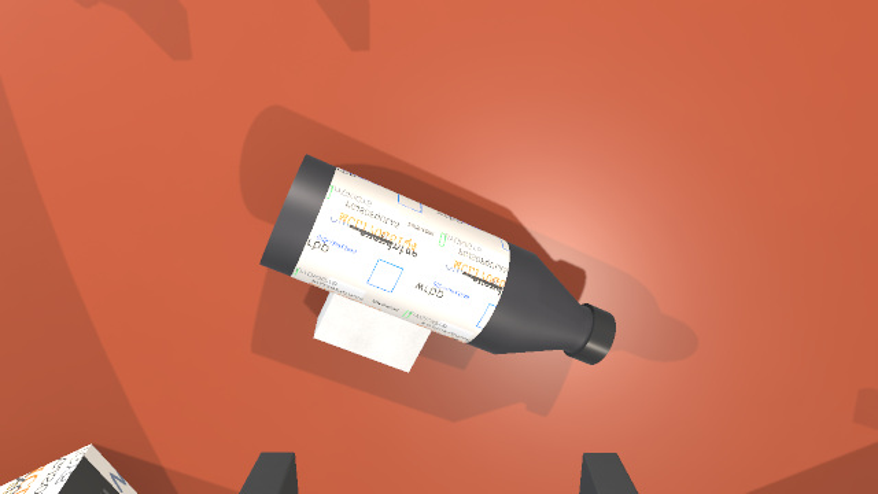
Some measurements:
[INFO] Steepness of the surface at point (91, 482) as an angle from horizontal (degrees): 90
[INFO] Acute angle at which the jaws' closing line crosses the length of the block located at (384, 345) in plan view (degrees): 26
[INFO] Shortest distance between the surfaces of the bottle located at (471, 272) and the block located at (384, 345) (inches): 0.2
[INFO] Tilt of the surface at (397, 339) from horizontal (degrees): 0
